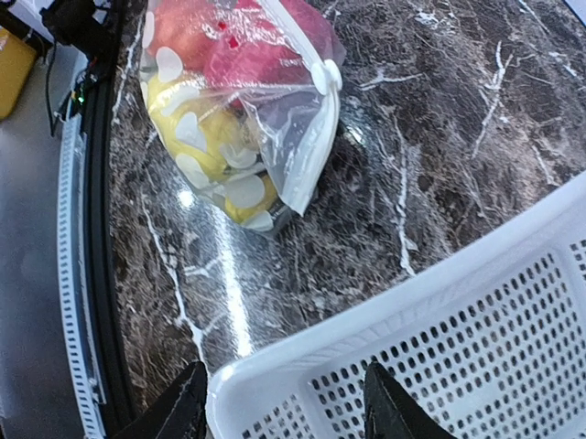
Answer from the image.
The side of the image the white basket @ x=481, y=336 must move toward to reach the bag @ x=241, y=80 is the left.
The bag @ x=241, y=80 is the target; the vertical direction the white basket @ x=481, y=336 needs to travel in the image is up.
